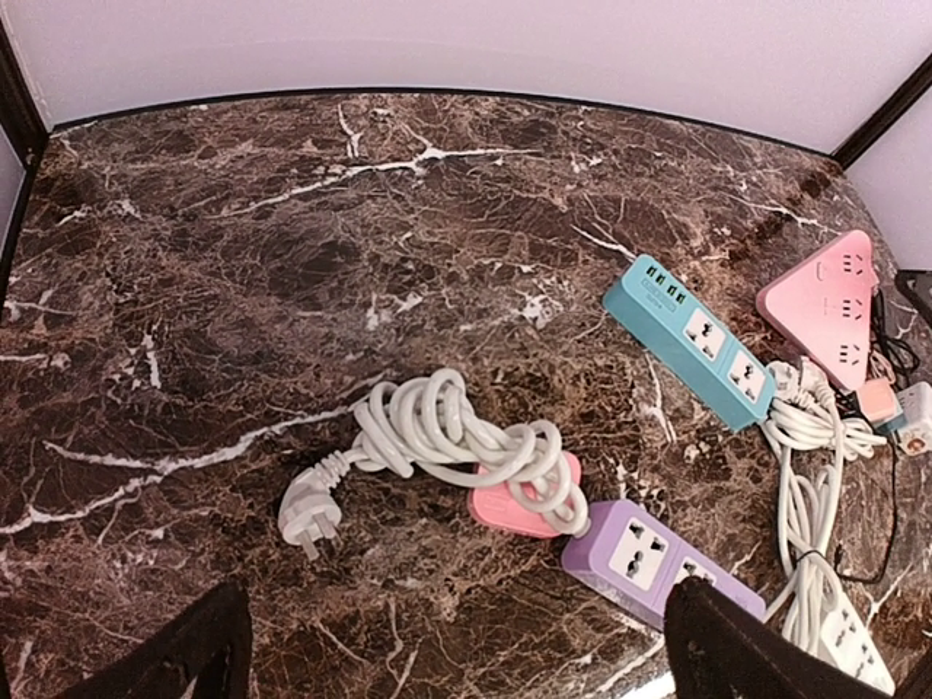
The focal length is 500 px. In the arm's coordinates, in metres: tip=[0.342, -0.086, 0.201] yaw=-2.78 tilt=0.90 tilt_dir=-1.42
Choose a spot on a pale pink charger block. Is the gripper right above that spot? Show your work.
Pale pink charger block: at (492, 506)
Going straight down, the gripper lands at: (379, 592)
Gap right in the picture ≈ 0.063 m
Gap up in the picture ≈ 0.050 m
Picture right, in the arm's axes = (cos(yaw), sin(yaw)) = (cos(-2.78), sin(-2.78)) = (-0.935, -0.354)
Picture up, in the arm's axes = (-sin(yaw), cos(yaw)) = (0.354, -0.935)
Move = gap right × picture right + gap up × picture up = 0.063 × (-0.935, -0.354) + 0.050 × (0.354, -0.935) = (-0.041, -0.069) m
Goal = tip + move = (0.342, -0.086) + (-0.041, -0.069) = (0.301, -0.155) m
Length of the move = √((-0.041)² + (-0.069)²) = 0.080 m
Lined up (within 0.02 m)? 0.080 ≥ 0.02, so no
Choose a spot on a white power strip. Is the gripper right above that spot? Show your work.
White power strip: at (836, 632)
Going straight down, the gripper lands at: (379, 592)
Gap right in the picture ≈ 0.347 m
Gap up in the picture ≈ -0.078 m
Picture right, in the arm's axes = (cos(yaw), sin(yaw)) = (cos(-2.78), sin(-2.78)) = (-0.935, -0.354)
Picture up, in the arm's axes = (-sin(yaw), cos(yaw)) = (0.354, -0.935)
Move = gap right × picture right + gap up × picture up = 0.347 × (-0.935, -0.354) + (-0.078) × (0.354, -0.935) = (-0.352, -0.050) m
Goal = tip + move = (0.342, -0.086) + (-0.352, -0.050) = (-0.010, -0.136) m
Length of the move = √((-0.352)² + (-0.050)²) = 0.356 m
Lined up (within 0.02 m)? 0.356 ≥ 0.02, so no
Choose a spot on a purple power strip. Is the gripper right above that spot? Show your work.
Purple power strip: at (629, 557)
Going straight down, the gripper lands at: (379, 592)
Gap right in the picture ≈ 0.136 m
Gap up in the picture ≈ 0.015 m
Picture right, in the arm's axes = (cos(yaw), sin(yaw)) = (cos(-2.78), sin(-2.78)) = (-0.935, -0.354)
Picture up, in the arm's axes = (-sin(yaw), cos(yaw)) = (0.354, -0.935)
Move = gap right × picture right + gap up × picture up = 0.136 × (-0.935, -0.354) + 0.015 × (0.354, -0.935) = (-0.122, -0.062) m
Goal = tip + move = (0.342, -0.086) + (-0.122, -0.062) = (0.220, -0.148) m
Length of the move = √((-0.122)² + (-0.062)²) = 0.137 m
Lined up (within 0.02 m)? 0.137 ≥ 0.02, so no
